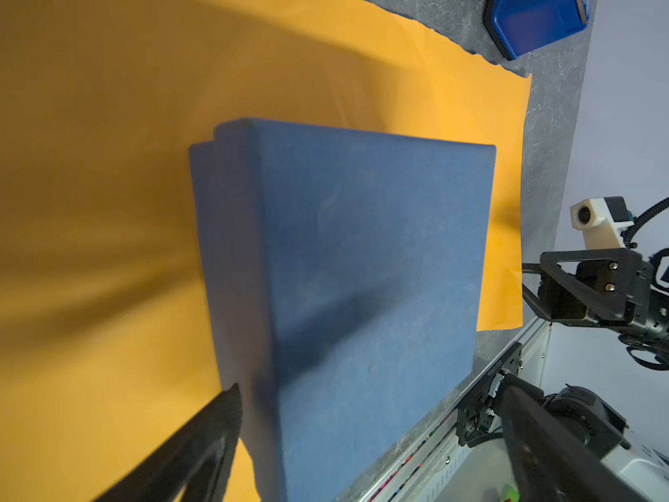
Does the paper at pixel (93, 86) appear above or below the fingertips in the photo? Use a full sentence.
The paper at pixel (93, 86) appears above the fingertips in the photo.

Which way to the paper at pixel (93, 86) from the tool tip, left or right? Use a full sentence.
Relative to my fingers, the paper at pixel (93, 86) is on my left.

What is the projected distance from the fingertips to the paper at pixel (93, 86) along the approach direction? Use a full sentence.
The approach-axis offset between the TCP and the paper at pixel (93, 86) is 5.1 cm.

